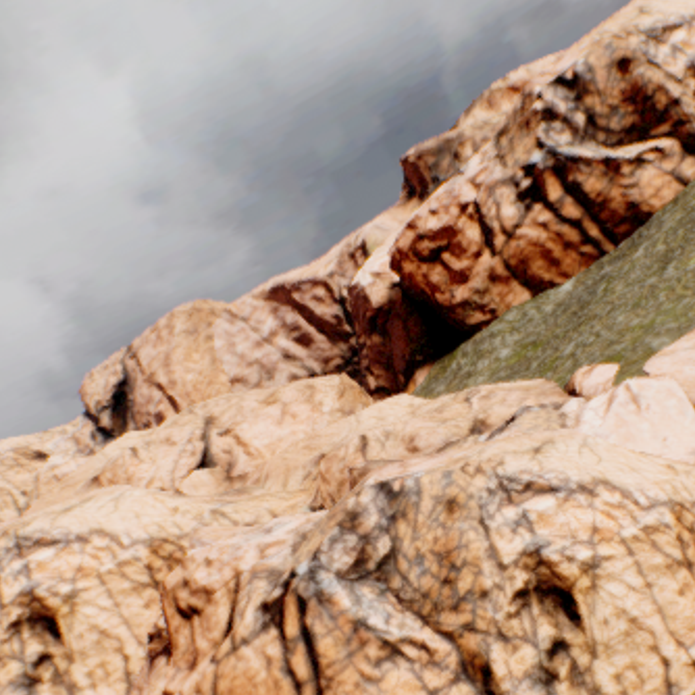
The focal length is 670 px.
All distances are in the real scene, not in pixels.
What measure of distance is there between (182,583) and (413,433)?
576 inches

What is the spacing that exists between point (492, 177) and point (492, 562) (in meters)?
46.2

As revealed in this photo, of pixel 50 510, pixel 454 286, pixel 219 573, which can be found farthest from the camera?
pixel 454 286

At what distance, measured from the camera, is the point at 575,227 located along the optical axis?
167 feet

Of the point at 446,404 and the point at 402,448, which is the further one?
the point at 446,404

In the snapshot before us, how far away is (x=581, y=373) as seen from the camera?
30904mm

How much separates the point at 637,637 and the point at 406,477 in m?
6.60

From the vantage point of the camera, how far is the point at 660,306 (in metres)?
32.9

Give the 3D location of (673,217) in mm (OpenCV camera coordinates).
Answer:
(21531, -8486, 43488)

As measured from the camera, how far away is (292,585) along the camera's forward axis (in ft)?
51.4

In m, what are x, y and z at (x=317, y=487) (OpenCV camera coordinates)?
(-1.54, 7.52, 35.05)

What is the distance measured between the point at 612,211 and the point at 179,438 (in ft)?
119

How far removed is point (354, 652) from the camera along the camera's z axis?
13.7 metres

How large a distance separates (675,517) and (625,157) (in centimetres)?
4186

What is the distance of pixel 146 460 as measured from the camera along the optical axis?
5146 centimetres

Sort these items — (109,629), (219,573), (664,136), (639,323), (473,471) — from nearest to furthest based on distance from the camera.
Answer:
1. (473,471)
2. (219,573)
3. (109,629)
4. (639,323)
5. (664,136)

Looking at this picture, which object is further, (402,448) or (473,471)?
(402,448)

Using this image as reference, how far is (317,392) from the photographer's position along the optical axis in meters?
51.4

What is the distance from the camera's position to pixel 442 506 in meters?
15.1

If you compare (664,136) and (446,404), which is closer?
(446,404)

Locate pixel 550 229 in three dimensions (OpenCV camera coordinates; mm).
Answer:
(15735, -8811, 51849)

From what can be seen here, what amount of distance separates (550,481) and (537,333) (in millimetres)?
33001

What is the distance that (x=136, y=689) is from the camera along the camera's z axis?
23.2 metres
